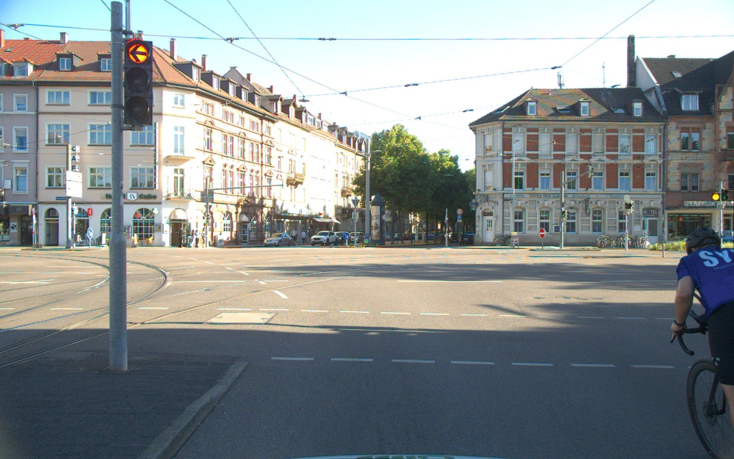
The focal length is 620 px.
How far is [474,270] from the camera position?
2067cm

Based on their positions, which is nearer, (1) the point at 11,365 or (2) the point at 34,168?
(1) the point at 11,365

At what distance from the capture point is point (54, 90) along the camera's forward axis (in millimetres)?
57072

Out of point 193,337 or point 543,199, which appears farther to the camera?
point 543,199

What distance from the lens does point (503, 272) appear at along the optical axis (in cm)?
1990

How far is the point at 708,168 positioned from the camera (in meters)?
58.2

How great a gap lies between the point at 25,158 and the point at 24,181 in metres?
2.07

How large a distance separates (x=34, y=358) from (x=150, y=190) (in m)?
53.5

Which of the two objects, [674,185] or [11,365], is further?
[674,185]

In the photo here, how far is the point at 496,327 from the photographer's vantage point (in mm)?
9427

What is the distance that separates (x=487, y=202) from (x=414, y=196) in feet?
55.4

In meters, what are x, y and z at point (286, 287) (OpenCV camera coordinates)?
(-2.04, 1.39, 14.61)

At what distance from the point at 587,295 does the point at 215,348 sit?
31.0ft

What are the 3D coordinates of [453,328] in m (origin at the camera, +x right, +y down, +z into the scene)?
(1.20, 1.46, 9.22)

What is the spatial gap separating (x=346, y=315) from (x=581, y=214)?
5177 cm

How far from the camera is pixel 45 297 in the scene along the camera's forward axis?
12551 mm

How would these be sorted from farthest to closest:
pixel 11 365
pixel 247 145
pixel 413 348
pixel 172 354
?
1. pixel 247 145
2. pixel 413 348
3. pixel 172 354
4. pixel 11 365

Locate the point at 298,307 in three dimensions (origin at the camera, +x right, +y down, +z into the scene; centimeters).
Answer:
(-134, 141, 1119)

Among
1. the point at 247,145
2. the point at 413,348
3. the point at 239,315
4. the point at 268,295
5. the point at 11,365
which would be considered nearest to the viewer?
the point at 11,365

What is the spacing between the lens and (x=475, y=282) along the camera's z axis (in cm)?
1676

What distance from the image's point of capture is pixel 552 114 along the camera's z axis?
5861 cm

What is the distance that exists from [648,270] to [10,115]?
5670 centimetres

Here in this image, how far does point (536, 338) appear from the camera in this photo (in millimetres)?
8650
